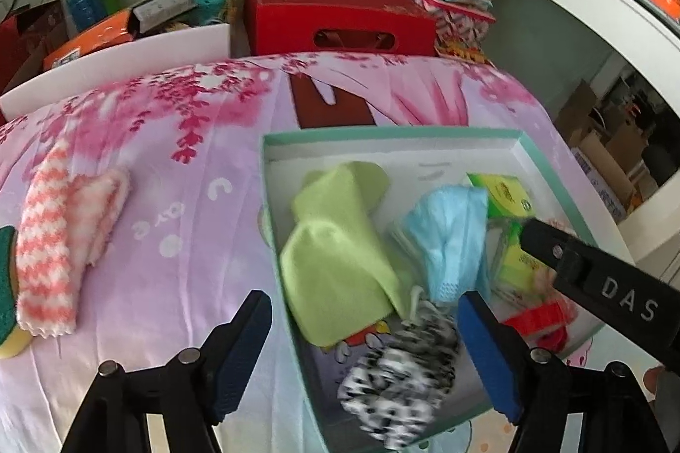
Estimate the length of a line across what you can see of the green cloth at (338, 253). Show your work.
Physical span: about 6.0 cm
Opposite edges: (280, 266), (382, 245)
Span in the image = sqrt((382 - 280)^2 + (266 - 245)^2) = 104 px
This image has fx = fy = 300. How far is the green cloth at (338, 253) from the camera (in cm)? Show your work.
Distance = focal length * physical span / span in the image = 300 * 6.0 / 104 = 17.3 cm
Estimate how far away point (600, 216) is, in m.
0.331
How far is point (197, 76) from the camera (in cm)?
28.9
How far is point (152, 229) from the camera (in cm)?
18.8
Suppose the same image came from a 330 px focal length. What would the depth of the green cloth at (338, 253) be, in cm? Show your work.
Distance = focal length * physical span / span in the image = 330 * 6.0 / 104 = 19.0 cm
